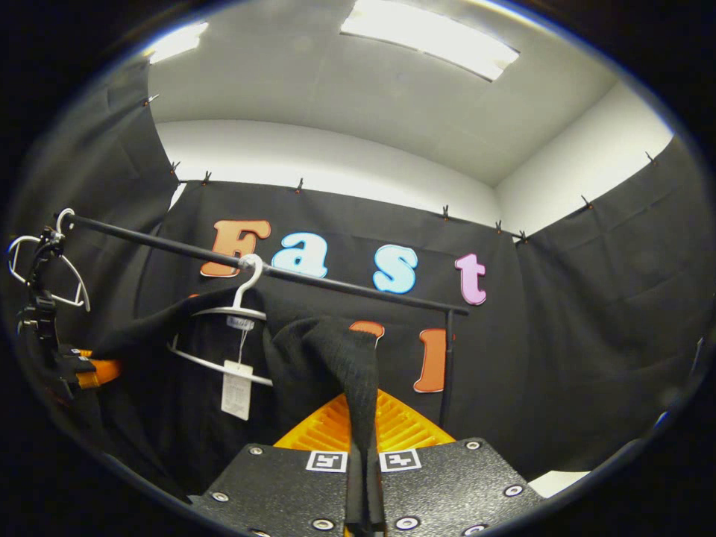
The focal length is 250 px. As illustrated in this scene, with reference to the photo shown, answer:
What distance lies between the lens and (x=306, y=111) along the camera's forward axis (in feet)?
6.400

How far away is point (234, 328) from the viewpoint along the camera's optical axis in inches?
12.27

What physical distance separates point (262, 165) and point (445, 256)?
1.673 metres

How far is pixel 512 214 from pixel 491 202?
316mm

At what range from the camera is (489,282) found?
3.752ft

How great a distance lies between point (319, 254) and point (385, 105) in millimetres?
1925

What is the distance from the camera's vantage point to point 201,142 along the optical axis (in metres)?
1.737

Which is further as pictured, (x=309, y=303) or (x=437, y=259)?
(x=437, y=259)

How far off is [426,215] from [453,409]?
1115mm

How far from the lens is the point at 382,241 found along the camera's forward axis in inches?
44.56

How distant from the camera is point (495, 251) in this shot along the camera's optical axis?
125.5 centimetres

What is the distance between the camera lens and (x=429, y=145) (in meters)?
2.177

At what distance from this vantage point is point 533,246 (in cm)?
124.0

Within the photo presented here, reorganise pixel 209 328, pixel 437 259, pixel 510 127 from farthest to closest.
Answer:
pixel 510 127 → pixel 437 259 → pixel 209 328

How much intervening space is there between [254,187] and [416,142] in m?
1.869

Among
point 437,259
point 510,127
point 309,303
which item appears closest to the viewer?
point 309,303

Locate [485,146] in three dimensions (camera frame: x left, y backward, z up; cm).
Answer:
(-135.0, -196.0, 147.3)

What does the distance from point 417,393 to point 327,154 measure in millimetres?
2224

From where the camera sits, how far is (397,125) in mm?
2017

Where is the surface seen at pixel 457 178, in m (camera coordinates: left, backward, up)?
(-1.114, -2.347, 1.148)

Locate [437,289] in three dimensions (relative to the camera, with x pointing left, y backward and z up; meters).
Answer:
(-0.368, -1.060, -0.107)

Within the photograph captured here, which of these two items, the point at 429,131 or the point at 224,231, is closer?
the point at 224,231
